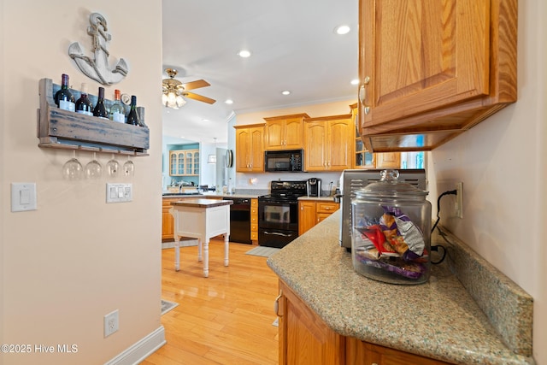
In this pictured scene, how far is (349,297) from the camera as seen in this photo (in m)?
0.68

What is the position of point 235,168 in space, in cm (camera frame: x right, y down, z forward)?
(-80, -29, 525)

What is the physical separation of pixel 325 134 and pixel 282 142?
783 mm

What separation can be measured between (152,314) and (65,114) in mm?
1359

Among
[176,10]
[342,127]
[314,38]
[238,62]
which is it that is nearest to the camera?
[176,10]

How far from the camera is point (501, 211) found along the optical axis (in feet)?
1.89

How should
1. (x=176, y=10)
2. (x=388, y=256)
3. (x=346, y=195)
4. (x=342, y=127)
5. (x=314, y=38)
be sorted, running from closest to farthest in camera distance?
(x=388, y=256) → (x=346, y=195) → (x=176, y=10) → (x=314, y=38) → (x=342, y=127)

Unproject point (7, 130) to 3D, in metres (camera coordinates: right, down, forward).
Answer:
(-1.11, -0.22, 1.04)

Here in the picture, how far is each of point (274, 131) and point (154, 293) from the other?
138 inches

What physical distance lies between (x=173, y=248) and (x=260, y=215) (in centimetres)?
162

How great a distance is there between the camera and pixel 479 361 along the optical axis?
17.9 inches

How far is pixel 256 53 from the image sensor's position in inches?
117

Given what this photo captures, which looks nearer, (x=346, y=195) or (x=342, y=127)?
(x=346, y=195)

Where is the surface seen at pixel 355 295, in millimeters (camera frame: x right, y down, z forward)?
(227, 313, 691)

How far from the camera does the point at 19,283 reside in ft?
3.52

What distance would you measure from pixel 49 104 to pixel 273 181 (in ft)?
12.9

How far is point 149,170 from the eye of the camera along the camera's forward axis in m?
1.69

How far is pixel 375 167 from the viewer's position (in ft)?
11.9

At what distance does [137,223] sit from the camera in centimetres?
161

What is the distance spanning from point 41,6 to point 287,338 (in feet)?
5.90

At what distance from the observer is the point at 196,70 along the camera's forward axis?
3.45 meters

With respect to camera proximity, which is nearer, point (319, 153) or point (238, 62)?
point (238, 62)

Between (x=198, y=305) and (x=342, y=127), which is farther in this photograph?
(x=342, y=127)
